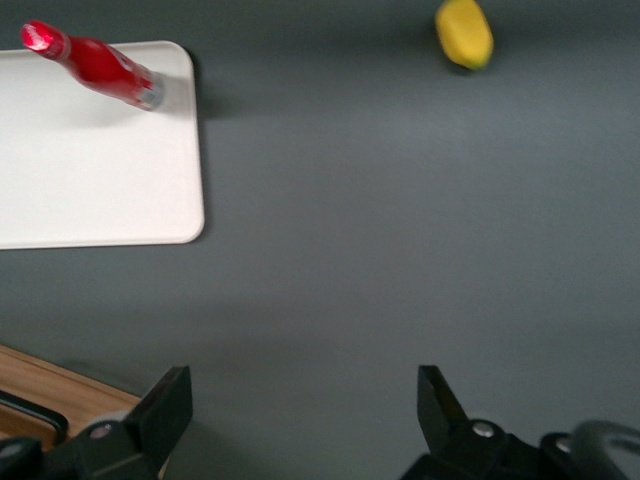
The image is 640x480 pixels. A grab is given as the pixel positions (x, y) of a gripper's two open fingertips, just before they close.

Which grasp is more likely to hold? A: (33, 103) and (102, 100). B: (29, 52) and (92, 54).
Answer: B

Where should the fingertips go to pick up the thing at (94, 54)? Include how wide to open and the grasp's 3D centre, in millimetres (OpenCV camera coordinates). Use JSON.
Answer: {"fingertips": [[58, 77], [79, 28]], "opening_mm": 50, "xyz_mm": [-242, -178, 362]}

